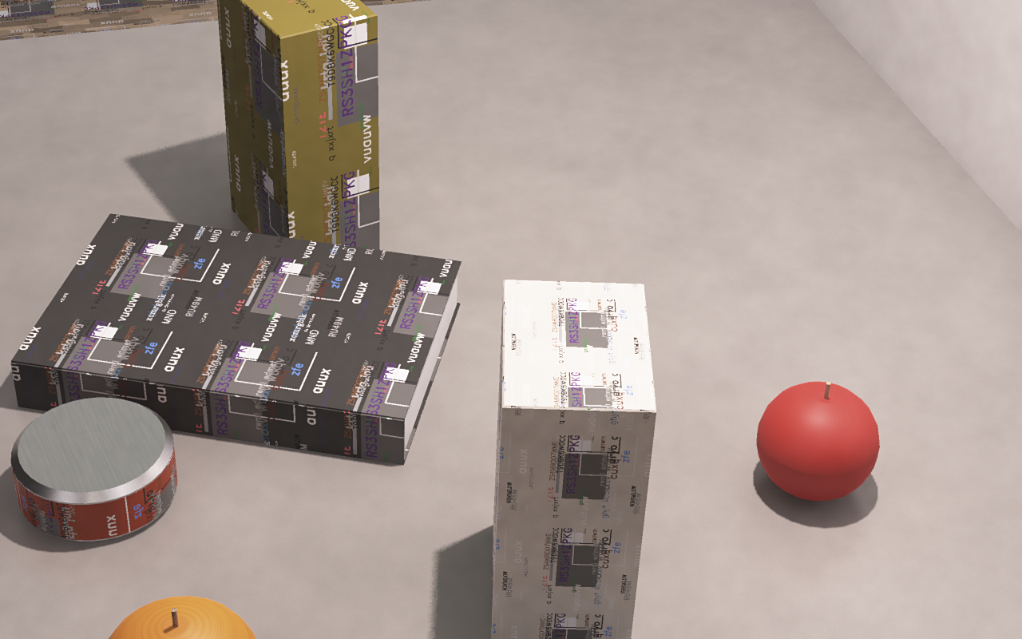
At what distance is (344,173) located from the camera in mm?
1094

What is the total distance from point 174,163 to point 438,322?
29.3cm

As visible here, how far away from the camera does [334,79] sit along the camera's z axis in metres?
1.05

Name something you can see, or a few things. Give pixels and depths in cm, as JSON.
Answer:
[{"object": "book", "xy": [247, 336], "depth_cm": 101.4}]

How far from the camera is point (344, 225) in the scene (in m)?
1.12

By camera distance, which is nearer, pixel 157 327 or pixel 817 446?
pixel 817 446

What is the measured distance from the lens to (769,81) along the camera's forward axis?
1349mm

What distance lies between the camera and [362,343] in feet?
3.32

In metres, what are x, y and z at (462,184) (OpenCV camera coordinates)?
(-0.033, -0.093, 1.214)

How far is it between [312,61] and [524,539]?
358mm

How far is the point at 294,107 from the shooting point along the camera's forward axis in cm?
104.6

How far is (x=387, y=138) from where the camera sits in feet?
4.13

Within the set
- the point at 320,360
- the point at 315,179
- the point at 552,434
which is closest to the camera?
the point at 552,434

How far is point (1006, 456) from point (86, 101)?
70.2 centimetres

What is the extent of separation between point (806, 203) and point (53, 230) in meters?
0.51

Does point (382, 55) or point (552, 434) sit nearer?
point (552, 434)

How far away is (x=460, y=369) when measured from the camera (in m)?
1.05

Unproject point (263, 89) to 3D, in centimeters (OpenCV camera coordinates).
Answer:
(-15.0, -14.0, 106.1)
